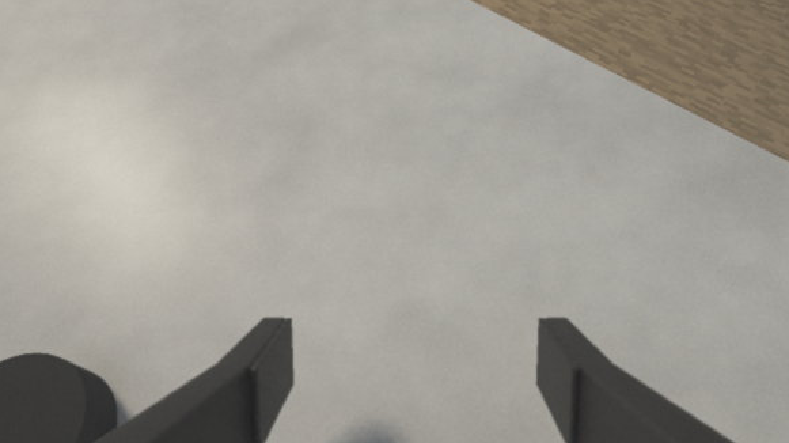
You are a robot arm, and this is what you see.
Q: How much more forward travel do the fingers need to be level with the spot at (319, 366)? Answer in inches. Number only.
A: 0.8
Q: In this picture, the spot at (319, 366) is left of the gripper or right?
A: left
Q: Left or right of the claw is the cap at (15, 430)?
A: left
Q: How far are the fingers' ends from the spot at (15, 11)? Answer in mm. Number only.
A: 277
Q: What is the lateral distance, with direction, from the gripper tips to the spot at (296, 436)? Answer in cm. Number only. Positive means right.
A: -3.5
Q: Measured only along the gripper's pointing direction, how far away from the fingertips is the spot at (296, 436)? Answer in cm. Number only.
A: 0.7
